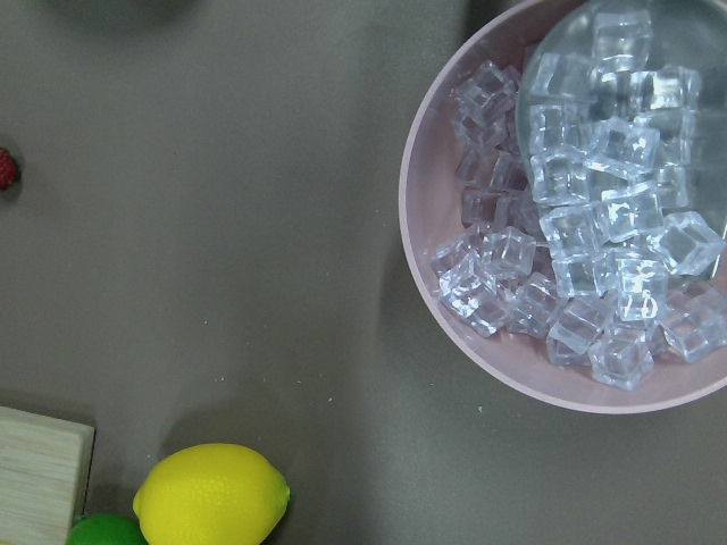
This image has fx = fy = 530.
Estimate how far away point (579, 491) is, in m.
0.34
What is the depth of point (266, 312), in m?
0.35
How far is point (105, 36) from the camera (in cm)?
35.2
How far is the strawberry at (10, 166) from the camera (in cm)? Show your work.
Real size ≈ 2.2 cm
Edge pixels: (10, 152), (10, 185)
Apparent size = 185 − 152 = 33 px
Depth = focal length × real size / apparent size = 530 × 2.2 / 33 = 35.3 cm
